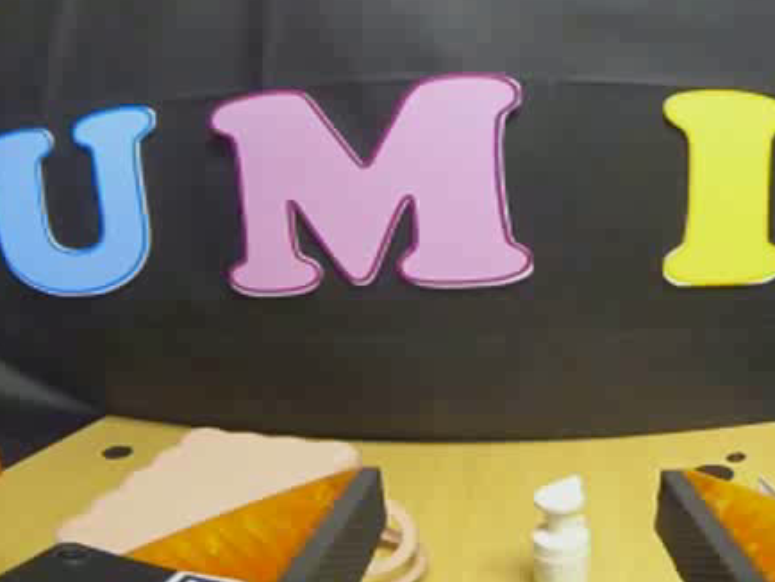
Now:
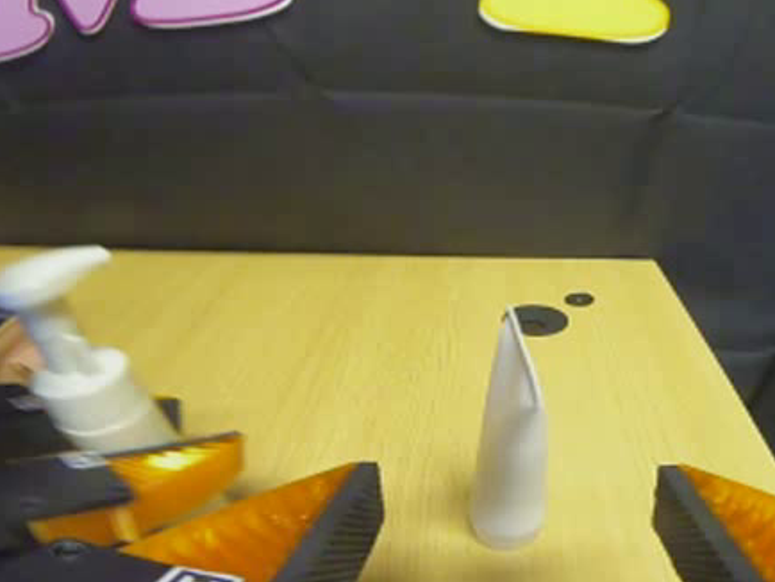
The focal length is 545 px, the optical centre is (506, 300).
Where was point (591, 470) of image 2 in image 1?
out of view
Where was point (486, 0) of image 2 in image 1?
[667, 264]
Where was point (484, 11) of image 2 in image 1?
[666, 273]
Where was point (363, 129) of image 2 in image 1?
[581, 357]
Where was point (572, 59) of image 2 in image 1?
[722, 297]
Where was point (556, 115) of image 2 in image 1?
[712, 336]
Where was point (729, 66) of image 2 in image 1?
out of view
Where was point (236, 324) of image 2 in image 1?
[510, 504]
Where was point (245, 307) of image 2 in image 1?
[510, 491]
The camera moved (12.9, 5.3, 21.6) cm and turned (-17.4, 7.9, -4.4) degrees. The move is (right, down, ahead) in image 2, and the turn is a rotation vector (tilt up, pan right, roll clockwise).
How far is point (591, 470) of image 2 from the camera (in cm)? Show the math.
In image 1: out of view, so can't triangulate
Depth ≈ 28.6 cm
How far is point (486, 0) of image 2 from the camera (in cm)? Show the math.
In image 1: (667, 264)
Lens distortion: too large to triangulate
Depth ≈ 37.5 cm
